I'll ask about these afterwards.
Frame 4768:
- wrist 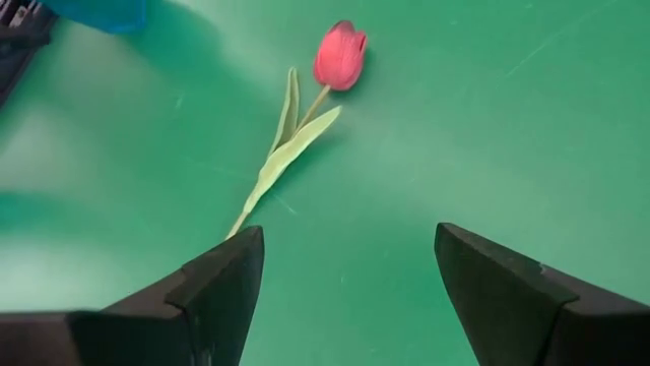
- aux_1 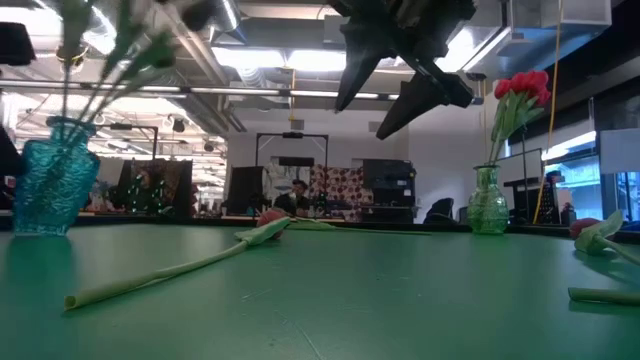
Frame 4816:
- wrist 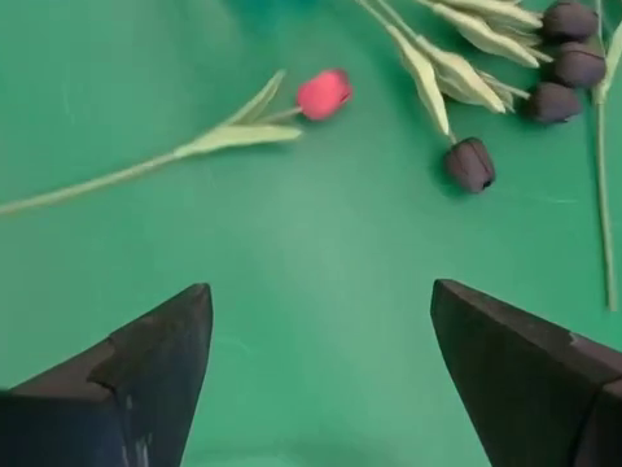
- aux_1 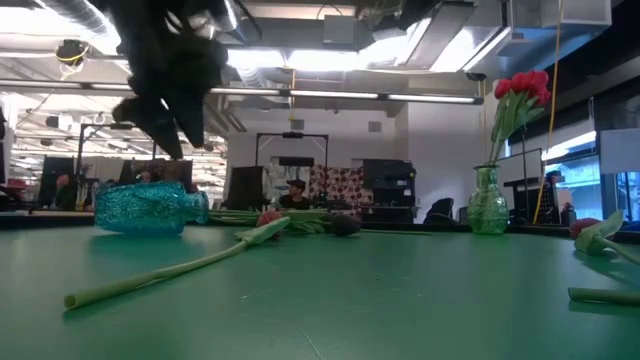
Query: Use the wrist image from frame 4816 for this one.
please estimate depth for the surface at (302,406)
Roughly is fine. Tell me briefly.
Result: Roughly 34 cm from the viewpoint.
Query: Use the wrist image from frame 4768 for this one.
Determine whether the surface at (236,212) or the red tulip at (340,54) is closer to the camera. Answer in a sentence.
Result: The nearer one is the red tulip at (340,54).
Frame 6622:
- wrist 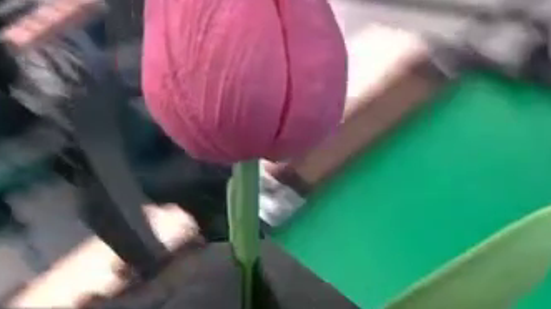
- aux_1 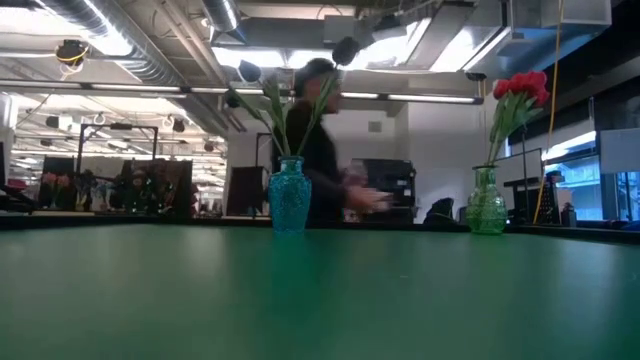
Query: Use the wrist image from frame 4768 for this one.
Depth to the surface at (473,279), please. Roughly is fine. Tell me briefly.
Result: About 8 cm from the camera.
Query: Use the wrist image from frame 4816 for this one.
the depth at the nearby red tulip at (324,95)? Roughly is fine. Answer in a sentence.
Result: I'd estimate 34 cm.
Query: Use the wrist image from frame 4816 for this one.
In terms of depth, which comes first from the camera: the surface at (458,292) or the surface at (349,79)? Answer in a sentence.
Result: The surface at (458,292) is closer to the camera.
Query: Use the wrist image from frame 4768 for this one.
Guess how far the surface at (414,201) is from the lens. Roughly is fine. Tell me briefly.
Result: Somewhere near 23 cm.
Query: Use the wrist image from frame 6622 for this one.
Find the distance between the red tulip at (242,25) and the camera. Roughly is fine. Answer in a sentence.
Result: The red tulip at (242,25) sits about 9 cm away.
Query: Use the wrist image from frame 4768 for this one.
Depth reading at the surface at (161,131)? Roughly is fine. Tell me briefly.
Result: Somewhere near 31 cm.
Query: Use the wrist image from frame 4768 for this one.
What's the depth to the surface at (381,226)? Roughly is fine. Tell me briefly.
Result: Close to 23 cm.
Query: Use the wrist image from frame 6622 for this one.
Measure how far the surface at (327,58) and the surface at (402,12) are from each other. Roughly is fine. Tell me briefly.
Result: 272 cm or so.
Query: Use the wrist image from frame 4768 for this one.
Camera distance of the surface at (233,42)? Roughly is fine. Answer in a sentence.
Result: The surface at (233,42) sits about 30 cm away.
